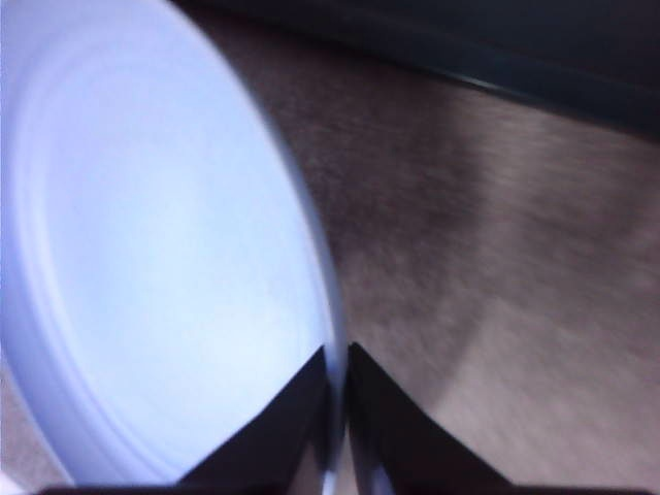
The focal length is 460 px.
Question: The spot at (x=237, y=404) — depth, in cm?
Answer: The spot at (x=237, y=404) has a depth from the camera of 16.1 cm.

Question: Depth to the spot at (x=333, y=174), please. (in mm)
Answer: Looking through the camera, the spot at (x=333, y=174) is about 161 mm away.

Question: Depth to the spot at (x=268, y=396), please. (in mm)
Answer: The spot at (x=268, y=396) appears at a camera distance of 150 mm.

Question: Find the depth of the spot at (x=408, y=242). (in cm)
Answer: The spot at (x=408, y=242) is at a depth of 15.4 cm.

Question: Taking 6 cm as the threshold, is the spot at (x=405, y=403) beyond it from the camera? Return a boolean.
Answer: True

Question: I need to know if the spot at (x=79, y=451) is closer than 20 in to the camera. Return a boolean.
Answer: True

